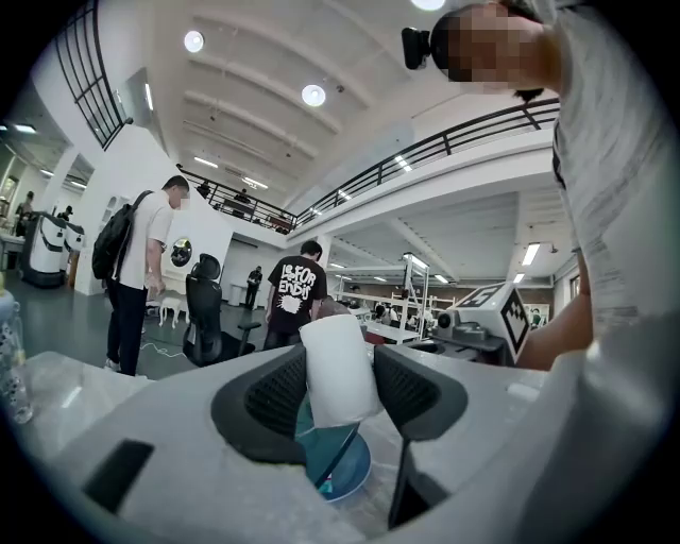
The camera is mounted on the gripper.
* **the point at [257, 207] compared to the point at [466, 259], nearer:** The point at [466, 259].
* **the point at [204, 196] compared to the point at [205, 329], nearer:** The point at [205, 329].
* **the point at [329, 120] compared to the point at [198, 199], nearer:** The point at [198, 199].
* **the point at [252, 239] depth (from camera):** 5.07 m.
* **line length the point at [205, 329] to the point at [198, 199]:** 3.29 m.
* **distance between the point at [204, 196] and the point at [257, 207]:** 1.93 m.
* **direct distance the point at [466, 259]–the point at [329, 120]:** 6.16 m.
